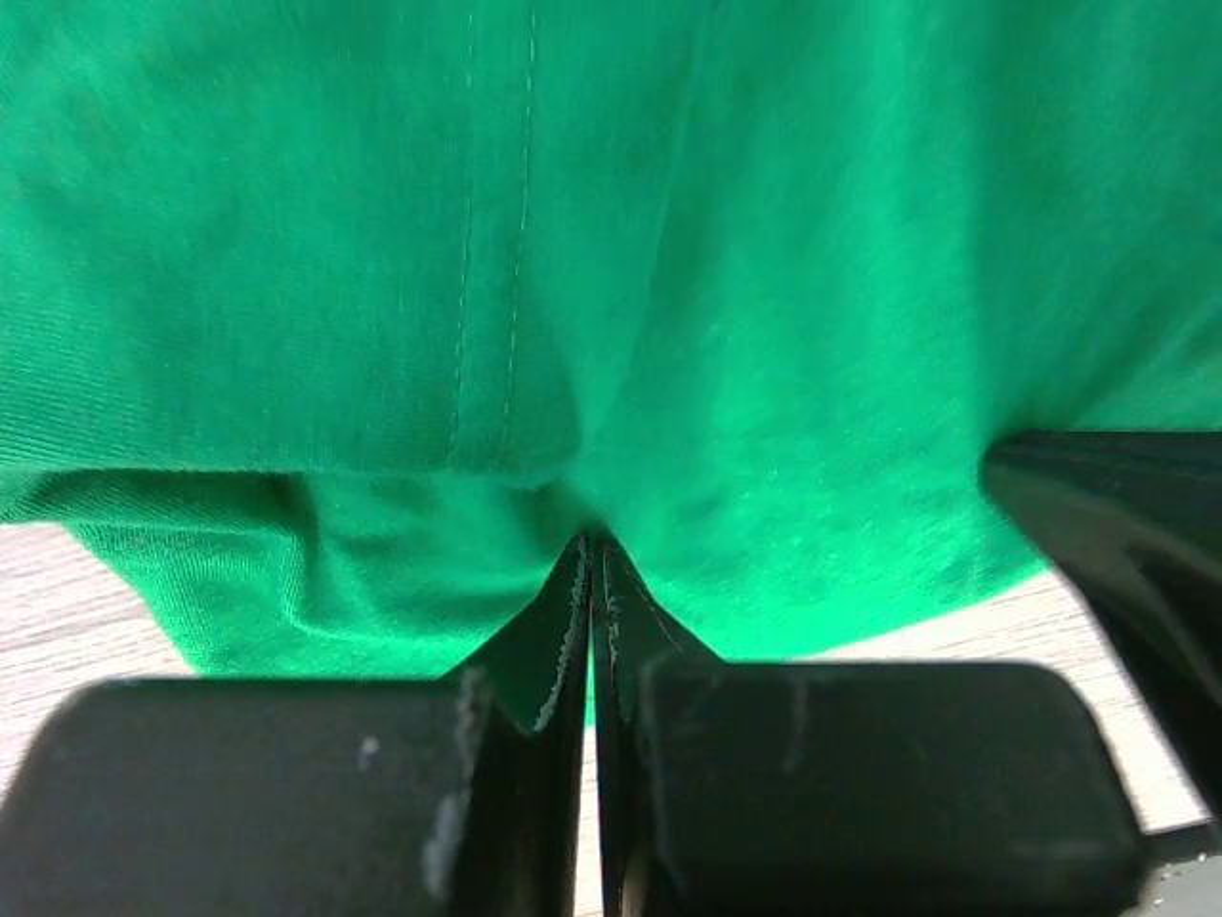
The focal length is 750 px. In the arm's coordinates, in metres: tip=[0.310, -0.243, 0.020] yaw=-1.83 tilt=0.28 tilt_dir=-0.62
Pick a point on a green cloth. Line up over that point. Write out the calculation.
Green cloth: pixel (392, 291)
Spot straight below the gripper: (595, 551)
Error right in the picture ~ -0.030 m
Error up in the picture ~ 0.056 m
Picture right, in the arm's axes = (cos(yaw), sin(yaw)) = (cos(-1.83), sin(-1.83)) = (-0.256, -0.967)
Picture up, in the arm's axes = (-sin(yaw), cos(yaw)) = (0.967, -0.256)
Move = error right * picture right + error up * picture up = -0.030 * (-0.256, -0.967) + 0.056 * (0.967, -0.256) = (0.062, 0.015) m
New position = tip + move = (0.310, -0.243) + (0.062, 0.015) = (0.372, -0.228) m
Distance to move = sqrt(0.062**2 + 0.015**2) = 0.064 m
Lined up before moving (within 0.02 m)? 0.064 >= 0.02, so no
